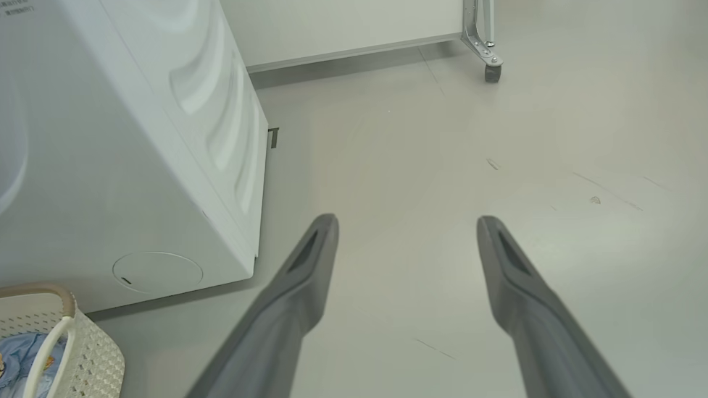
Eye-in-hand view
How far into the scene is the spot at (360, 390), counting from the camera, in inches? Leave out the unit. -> 15.8
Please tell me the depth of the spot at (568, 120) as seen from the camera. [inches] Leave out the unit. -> 26.0
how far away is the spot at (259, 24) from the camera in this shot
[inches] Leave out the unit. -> 30.4
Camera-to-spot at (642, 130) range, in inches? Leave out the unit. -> 23.8
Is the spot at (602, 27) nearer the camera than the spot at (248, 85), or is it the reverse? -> spot at (248, 85)
